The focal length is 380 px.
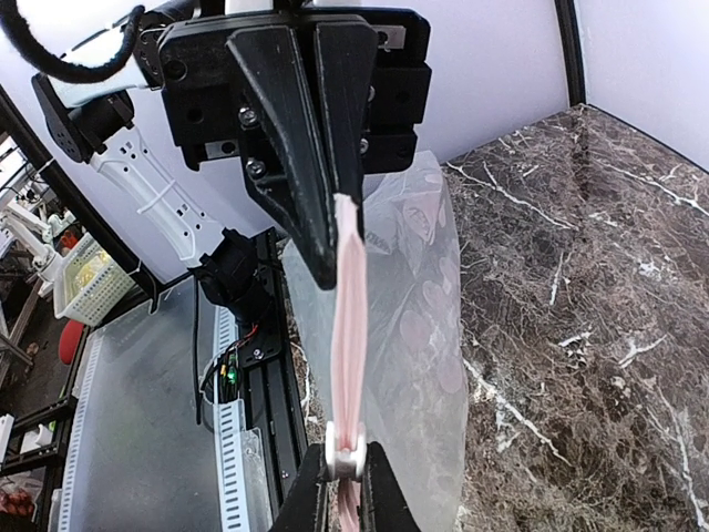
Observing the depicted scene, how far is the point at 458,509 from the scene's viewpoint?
29.0cm

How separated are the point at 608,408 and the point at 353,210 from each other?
0.360m

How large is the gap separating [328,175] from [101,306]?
876mm

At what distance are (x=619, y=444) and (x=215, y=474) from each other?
1.473 feet

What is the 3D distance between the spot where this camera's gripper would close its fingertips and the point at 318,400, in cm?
35.4

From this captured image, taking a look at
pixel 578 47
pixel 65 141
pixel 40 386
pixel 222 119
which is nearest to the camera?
pixel 222 119

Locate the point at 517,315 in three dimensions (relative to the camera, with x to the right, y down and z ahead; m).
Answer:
(0.200, 0.056, 0.405)

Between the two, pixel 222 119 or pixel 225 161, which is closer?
pixel 222 119

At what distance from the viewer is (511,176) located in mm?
571

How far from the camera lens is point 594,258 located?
40.6 cm

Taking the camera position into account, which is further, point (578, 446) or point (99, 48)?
point (578, 446)

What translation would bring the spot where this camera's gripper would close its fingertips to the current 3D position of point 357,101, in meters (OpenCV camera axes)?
(0.003, -0.096, 0.002)

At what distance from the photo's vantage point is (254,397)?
470 mm

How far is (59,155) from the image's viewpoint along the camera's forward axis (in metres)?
0.530

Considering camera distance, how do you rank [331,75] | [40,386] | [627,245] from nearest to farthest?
1. [331,75]
2. [627,245]
3. [40,386]

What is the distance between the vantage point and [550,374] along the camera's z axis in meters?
0.343

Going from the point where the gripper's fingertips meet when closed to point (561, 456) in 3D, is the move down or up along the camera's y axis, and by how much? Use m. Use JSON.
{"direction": "down", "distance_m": 0.123}

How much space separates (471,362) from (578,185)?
0.335m

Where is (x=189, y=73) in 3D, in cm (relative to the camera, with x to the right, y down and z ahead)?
(-5.1, -6.4, 10.7)

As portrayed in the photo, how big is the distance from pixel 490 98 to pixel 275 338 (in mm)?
590

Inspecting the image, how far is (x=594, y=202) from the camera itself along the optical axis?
46.4 cm

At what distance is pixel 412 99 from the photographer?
140 mm

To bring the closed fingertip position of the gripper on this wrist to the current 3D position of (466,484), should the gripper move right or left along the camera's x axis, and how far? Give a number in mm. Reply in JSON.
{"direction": "right", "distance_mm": 114}

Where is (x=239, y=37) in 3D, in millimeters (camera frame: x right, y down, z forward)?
(-31, -68, 96)

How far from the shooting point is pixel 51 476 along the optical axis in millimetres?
492

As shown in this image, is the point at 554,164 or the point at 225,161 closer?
the point at 554,164

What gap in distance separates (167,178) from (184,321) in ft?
1.019
